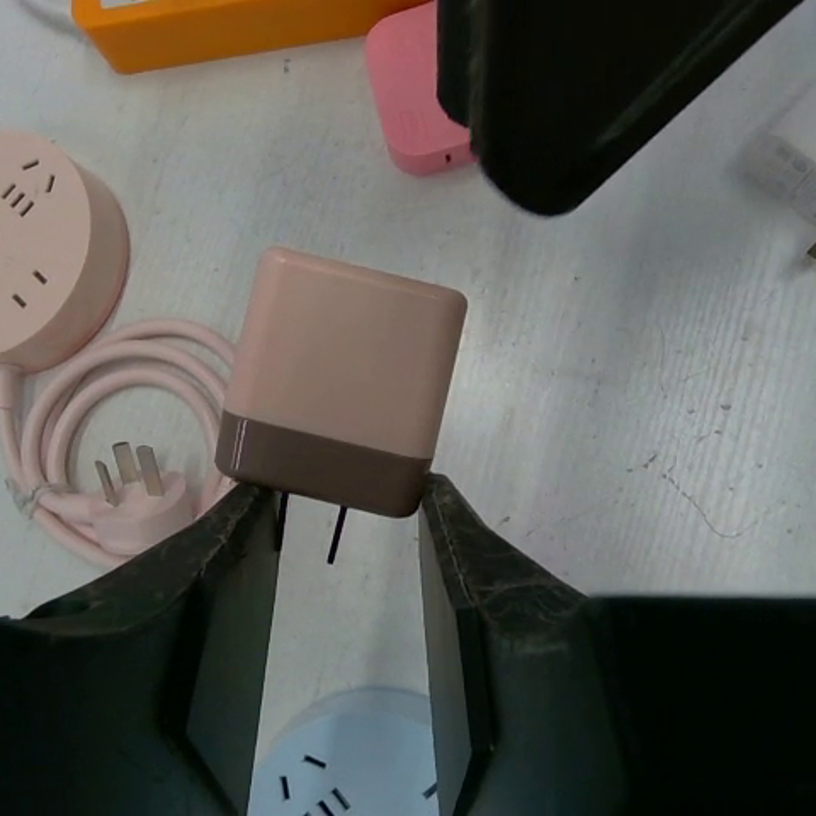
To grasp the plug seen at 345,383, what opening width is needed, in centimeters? It's about 3.9cm across.
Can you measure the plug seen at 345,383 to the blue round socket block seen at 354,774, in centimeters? 15.8cm or so.
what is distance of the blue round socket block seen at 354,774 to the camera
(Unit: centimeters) Maybe 21.9cm.
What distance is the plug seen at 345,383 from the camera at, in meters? Somewhere near 0.122m.
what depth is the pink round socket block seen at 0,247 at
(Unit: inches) Looks like 10.8in.
